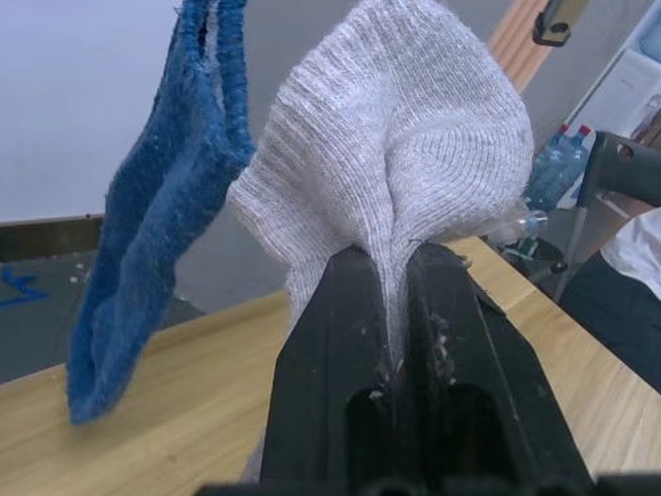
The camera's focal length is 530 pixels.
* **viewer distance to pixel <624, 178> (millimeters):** 883
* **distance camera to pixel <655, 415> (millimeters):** 455
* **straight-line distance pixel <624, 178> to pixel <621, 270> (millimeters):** 161
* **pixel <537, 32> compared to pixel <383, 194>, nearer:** pixel <383, 194>
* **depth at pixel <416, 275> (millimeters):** 83
